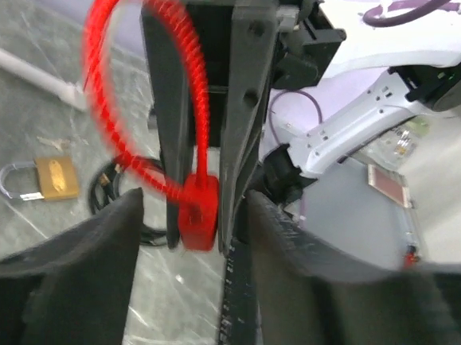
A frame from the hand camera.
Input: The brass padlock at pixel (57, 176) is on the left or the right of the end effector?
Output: Left
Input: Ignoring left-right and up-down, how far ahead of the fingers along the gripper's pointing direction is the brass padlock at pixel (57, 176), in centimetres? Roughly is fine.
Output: 20 cm
